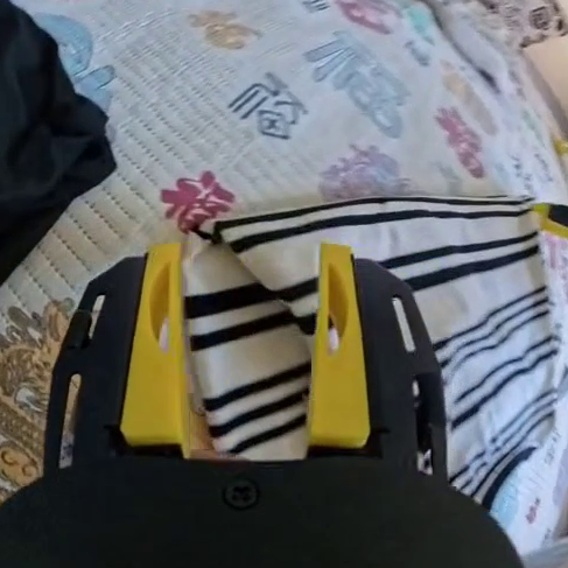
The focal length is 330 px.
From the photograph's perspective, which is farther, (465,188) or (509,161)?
(509,161)

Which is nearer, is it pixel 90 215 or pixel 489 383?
pixel 90 215

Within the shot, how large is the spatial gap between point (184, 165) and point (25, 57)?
118 millimetres

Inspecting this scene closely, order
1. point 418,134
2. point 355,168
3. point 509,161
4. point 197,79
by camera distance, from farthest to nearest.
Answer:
point 509,161
point 418,134
point 355,168
point 197,79

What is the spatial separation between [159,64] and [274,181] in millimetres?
128

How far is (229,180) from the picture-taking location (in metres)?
0.208

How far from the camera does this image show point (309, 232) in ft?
0.710

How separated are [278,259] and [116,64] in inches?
7.27

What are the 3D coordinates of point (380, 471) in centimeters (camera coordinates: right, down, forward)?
(1.8, 3.5, 5.5)

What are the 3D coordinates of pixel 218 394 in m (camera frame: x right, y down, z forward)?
(-0.036, 0.064, 0.181)

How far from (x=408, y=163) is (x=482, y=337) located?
0.197 metres

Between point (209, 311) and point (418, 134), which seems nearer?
point (209, 311)

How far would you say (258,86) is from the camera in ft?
0.772

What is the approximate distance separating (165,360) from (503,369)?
385mm

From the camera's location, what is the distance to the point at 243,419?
18.4 centimetres

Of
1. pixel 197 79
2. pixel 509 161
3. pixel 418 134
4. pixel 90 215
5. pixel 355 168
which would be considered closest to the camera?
pixel 90 215

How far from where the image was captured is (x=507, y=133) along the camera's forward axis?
56.7 cm

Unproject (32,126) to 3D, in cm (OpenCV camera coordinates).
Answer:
(-12.3, -7.4, 11.7)

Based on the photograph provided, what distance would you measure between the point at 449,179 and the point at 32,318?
419mm

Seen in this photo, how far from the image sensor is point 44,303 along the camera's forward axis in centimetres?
14.4

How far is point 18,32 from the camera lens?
3.97 inches

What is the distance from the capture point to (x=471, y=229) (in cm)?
33.2

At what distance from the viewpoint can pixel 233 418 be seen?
0.182 m
